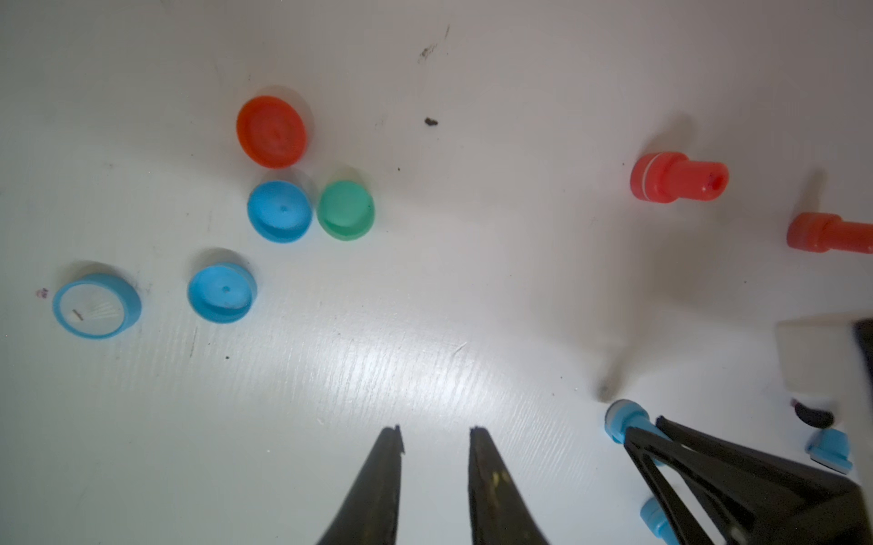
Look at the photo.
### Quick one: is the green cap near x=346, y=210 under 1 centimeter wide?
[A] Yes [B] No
[B] No

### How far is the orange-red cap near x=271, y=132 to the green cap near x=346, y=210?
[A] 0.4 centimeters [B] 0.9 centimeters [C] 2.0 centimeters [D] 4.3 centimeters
[D] 4.3 centimeters

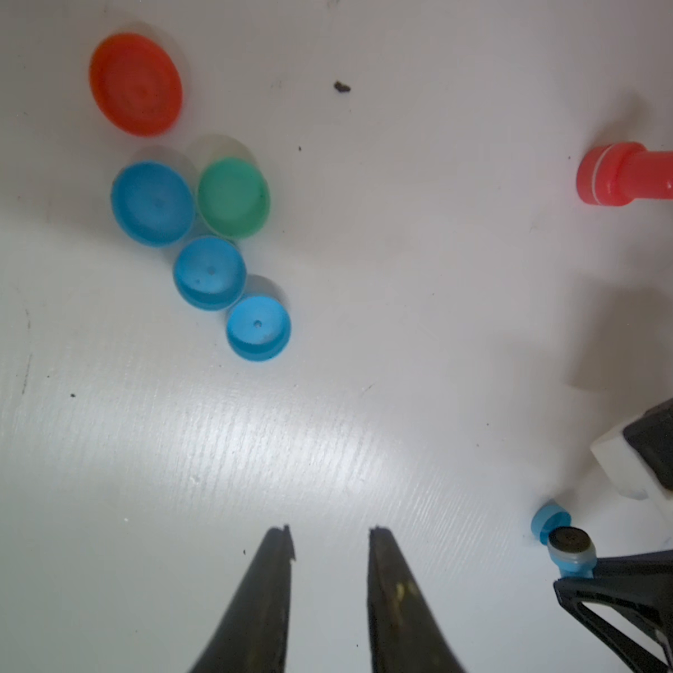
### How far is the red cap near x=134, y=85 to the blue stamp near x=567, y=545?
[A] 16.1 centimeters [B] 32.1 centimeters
[B] 32.1 centimeters

